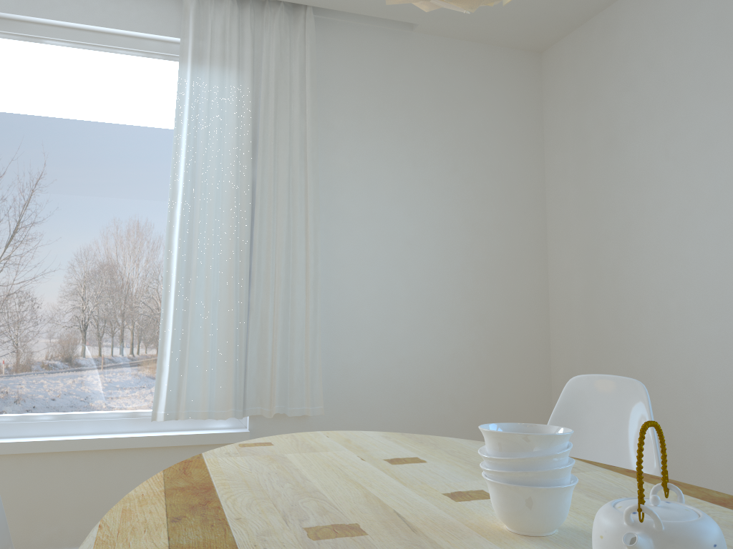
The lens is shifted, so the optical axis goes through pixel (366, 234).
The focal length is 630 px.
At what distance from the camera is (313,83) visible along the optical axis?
330 centimetres

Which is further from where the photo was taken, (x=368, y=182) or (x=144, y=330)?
(x=368, y=182)

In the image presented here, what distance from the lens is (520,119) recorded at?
3759 mm

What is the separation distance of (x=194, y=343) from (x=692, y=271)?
87.0 inches

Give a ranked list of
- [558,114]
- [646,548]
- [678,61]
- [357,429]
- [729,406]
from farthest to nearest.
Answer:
1. [558,114]
2. [357,429]
3. [678,61]
4. [729,406]
5. [646,548]

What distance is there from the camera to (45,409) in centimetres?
285

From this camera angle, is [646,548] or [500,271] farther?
[500,271]

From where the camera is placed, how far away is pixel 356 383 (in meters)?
3.23

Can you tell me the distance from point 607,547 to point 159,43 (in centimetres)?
310

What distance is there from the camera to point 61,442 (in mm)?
2732

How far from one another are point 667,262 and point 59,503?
2.87 m

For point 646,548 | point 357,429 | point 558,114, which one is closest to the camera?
point 646,548

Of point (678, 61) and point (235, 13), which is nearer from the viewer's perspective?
point (678, 61)

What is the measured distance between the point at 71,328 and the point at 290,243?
108 centimetres

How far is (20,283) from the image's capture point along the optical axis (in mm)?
2889

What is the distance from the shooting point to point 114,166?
10.1 feet

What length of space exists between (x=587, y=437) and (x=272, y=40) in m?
2.39

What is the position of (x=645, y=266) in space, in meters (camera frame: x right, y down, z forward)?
(1.30, 0.15, 2.95)

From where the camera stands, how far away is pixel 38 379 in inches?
113

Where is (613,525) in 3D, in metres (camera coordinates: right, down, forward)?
(0.28, 0.34, 0.73)

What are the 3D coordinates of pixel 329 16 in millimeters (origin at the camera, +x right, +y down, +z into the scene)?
(-200, -1185, 3442)

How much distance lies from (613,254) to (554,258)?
0.49m

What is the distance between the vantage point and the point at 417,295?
340 centimetres
